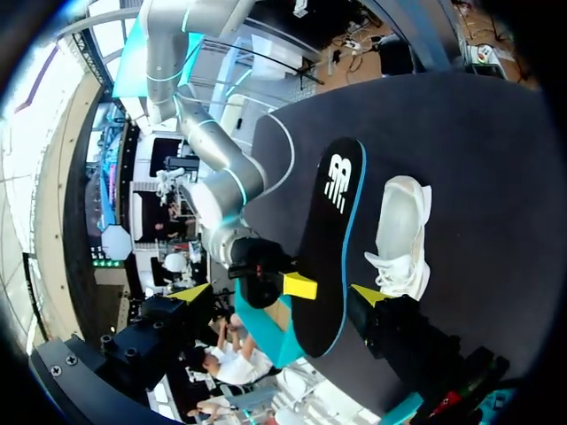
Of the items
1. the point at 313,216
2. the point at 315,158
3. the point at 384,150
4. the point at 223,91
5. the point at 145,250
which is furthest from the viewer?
the point at 145,250

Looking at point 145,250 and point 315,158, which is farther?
point 145,250

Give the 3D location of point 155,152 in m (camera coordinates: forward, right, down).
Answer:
(4.618, -3.935, -1.996)

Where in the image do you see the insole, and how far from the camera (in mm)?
[328, 249], 183 mm

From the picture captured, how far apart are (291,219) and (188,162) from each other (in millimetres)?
3100

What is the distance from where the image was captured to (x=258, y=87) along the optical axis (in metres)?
2.413

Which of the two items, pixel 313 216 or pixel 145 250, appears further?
pixel 145 250

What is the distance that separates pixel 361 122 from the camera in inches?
16.72

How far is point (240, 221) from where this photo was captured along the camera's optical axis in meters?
0.423

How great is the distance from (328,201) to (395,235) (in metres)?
0.191

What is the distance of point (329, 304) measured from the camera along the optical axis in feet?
0.577

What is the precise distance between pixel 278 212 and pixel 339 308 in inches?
23.47

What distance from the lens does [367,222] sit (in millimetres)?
428

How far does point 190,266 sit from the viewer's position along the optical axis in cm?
240.1

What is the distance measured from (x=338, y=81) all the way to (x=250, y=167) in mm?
1562

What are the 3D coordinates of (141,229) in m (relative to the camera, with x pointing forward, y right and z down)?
(4.789, -4.527, 0.417)

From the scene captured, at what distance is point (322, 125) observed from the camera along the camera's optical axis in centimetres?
54.6

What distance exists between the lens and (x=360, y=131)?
43.2cm
